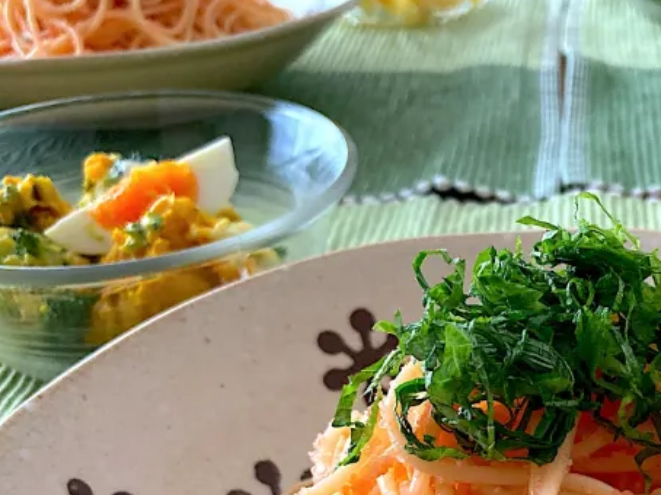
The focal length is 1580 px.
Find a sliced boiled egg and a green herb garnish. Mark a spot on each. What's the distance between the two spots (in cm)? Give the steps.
Sliced boiled egg: pixel (144, 191), depth: about 39.1 cm
Green herb garnish: pixel (587, 361), depth: about 26.7 cm
Difference in the image plane: about 11.8 cm
Depth difference = 39.1 - 26.7 = 12.4 cm
Straight-line distance = sqrt(difference in the image plane^2 + depth difference^2) = sqrt(11.8^2 + 12.4^2) = 17.1 cm
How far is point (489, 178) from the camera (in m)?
0.479
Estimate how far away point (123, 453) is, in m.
0.302
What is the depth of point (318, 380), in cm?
33.2
